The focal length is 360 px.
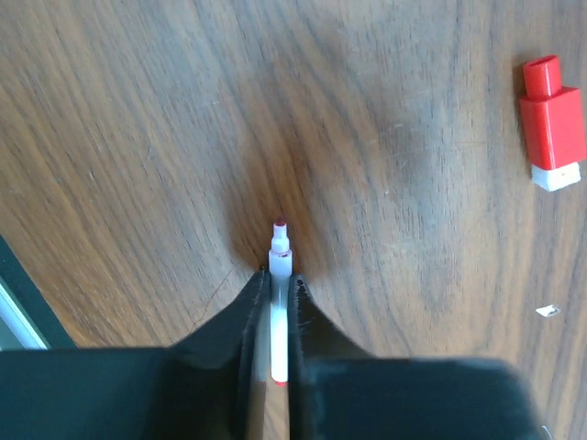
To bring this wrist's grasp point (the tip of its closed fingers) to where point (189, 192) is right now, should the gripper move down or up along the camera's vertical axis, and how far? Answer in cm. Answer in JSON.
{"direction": "up", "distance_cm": 3.6}

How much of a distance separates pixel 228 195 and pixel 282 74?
1.88 inches

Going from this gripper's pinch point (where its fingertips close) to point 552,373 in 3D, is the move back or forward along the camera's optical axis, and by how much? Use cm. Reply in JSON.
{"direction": "forward", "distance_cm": 2.4}

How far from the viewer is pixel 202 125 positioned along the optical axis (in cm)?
12.5

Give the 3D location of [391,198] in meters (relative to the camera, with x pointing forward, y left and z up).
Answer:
(0.135, -0.035, 0.009)

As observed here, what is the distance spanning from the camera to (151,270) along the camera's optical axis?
15.2cm

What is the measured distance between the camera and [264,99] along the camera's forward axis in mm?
121

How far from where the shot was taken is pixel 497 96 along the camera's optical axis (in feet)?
0.388

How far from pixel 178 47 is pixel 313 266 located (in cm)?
9.4

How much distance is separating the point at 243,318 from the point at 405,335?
0.098 m

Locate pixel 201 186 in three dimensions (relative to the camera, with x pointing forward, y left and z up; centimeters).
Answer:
(13.5, 3.7, 1.4)

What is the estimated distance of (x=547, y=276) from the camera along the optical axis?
0.148 m

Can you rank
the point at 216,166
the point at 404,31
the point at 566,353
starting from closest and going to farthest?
the point at 404,31
the point at 216,166
the point at 566,353

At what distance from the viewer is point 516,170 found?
12.9cm

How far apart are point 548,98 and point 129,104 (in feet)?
0.444

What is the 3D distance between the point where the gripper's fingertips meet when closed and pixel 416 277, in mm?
58

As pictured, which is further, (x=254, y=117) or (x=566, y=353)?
(x=566, y=353)

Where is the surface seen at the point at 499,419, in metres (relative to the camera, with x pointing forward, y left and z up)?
(0.030, -0.017, -0.017)

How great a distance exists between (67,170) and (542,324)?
0.209 meters

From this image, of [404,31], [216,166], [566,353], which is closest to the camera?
[404,31]

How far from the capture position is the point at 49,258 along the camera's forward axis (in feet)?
0.496

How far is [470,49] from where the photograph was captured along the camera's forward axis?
0.369ft

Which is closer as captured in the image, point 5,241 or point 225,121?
point 225,121

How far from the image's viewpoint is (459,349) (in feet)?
0.547

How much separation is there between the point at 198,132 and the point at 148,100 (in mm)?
20

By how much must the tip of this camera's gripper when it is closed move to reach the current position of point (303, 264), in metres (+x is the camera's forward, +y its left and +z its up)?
(0.000, -0.010, 0.007)
